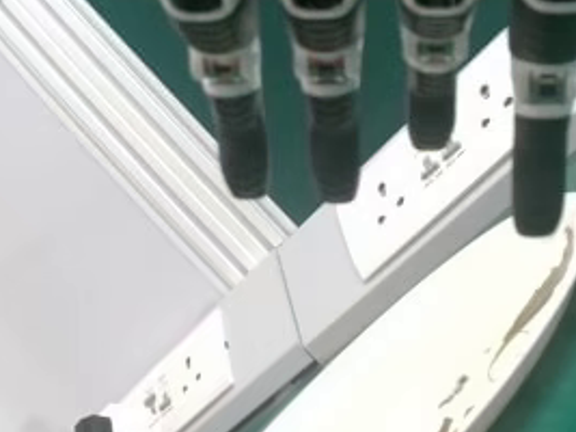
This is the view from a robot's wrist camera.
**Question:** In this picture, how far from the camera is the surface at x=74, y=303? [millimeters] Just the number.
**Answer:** 899

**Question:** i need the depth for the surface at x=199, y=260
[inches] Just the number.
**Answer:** 31.9

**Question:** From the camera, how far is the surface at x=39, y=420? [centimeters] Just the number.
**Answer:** 98.5

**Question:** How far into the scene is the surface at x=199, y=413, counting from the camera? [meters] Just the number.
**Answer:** 0.730

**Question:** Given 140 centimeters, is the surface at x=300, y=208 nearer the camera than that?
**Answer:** Yes.

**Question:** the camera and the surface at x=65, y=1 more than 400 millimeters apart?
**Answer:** Yes.

